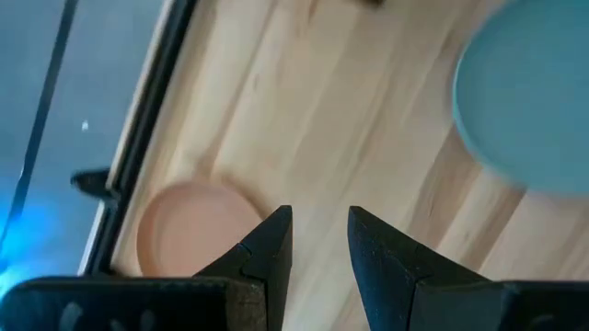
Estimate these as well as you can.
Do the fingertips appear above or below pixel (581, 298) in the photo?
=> above
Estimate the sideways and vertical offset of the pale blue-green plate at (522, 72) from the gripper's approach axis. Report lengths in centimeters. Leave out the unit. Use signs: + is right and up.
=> [+20.1, +4.6]
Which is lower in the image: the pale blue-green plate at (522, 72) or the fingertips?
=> the fingertips
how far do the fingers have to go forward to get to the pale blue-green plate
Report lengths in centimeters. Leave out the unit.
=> 19.4
